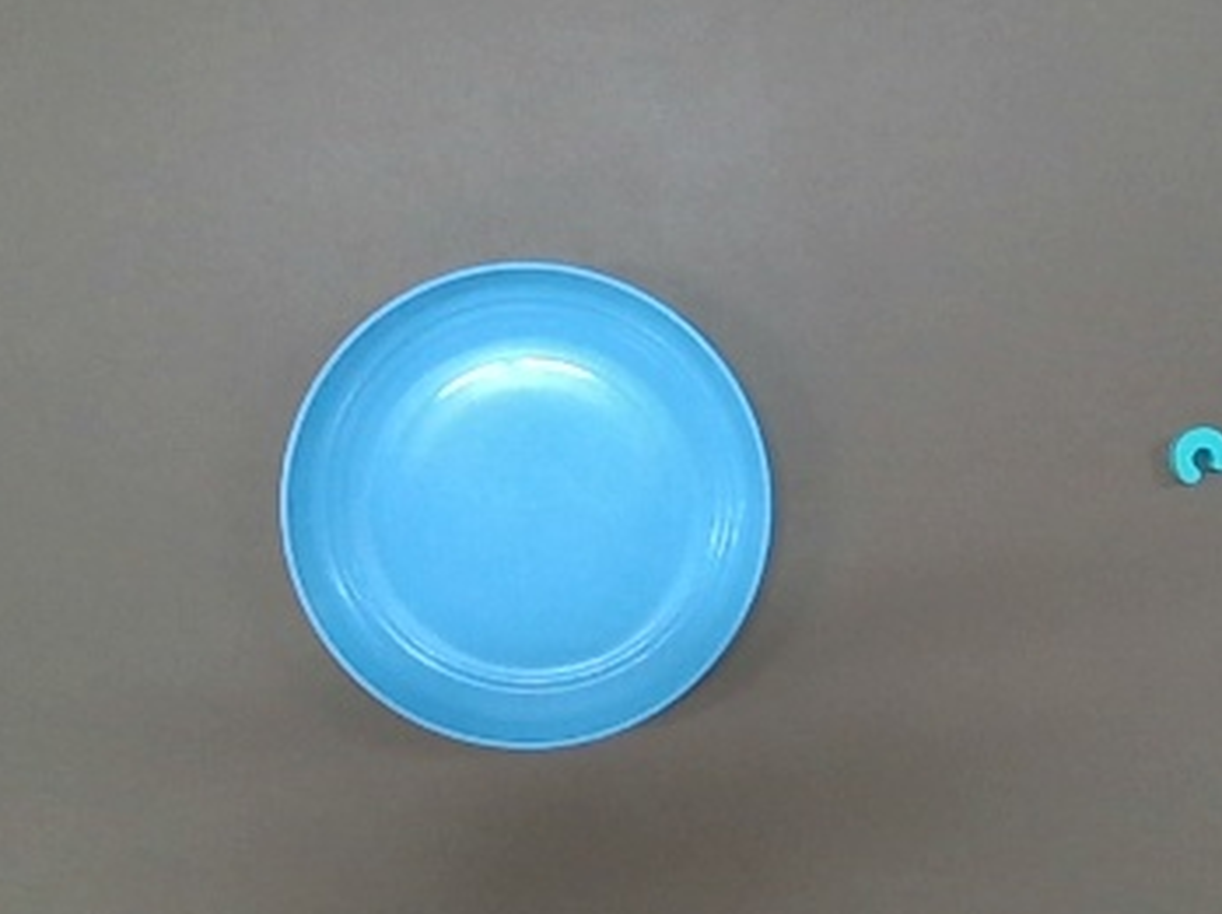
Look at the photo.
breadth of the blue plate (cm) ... 19.8
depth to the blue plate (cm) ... 56.8
